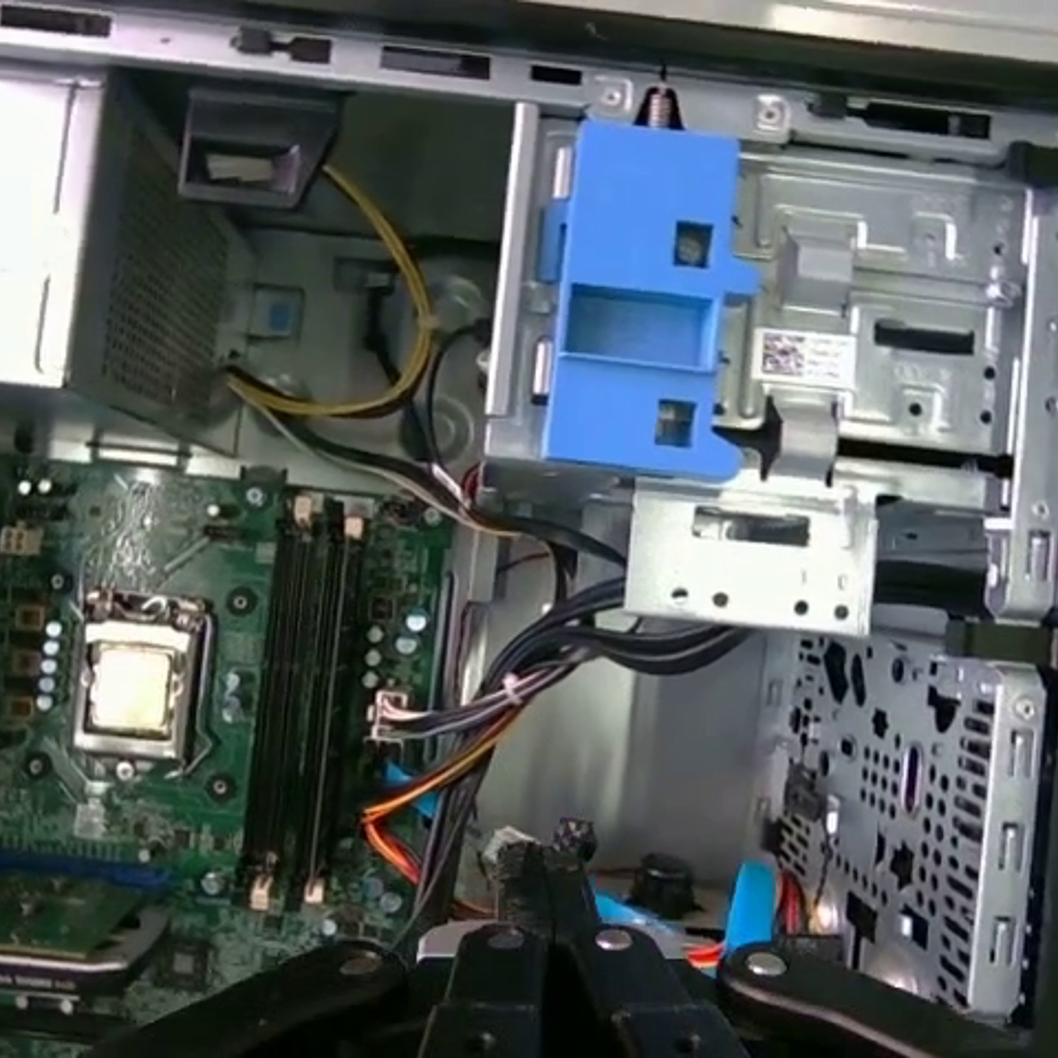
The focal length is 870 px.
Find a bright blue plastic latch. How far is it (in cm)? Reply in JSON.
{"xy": [649, 270], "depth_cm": 20.4}
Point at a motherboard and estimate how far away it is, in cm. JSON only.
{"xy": [80, 792], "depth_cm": 35.0}
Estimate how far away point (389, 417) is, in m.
0.36
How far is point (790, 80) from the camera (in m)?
0.21
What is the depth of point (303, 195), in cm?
22.1
